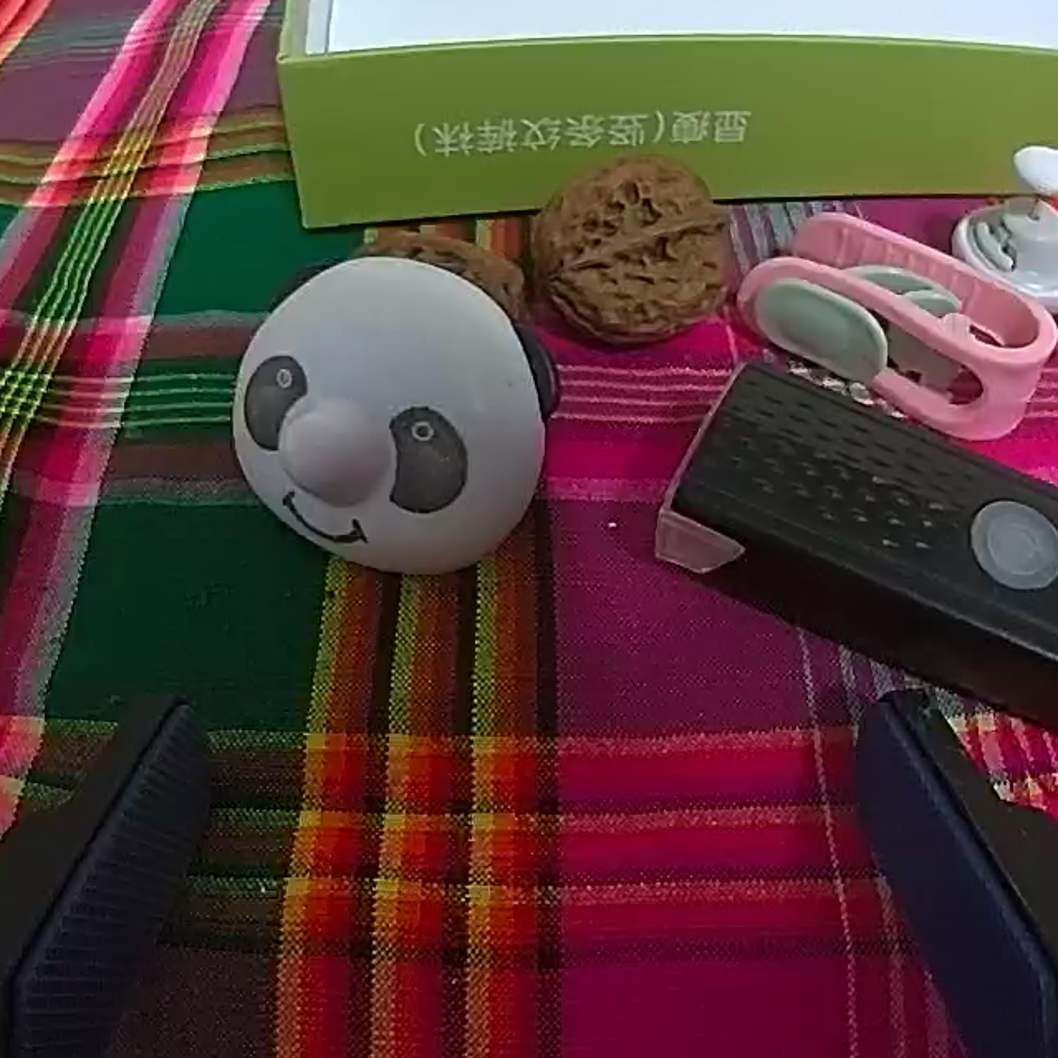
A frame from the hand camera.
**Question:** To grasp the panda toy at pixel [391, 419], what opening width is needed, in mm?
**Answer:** 43

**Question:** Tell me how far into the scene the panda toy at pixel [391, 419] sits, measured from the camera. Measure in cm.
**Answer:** 12.5

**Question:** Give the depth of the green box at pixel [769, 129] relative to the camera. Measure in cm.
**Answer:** 17.5

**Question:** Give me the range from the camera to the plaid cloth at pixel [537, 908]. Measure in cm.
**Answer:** 10.6

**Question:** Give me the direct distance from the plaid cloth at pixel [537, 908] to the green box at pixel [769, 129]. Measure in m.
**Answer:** 0.135

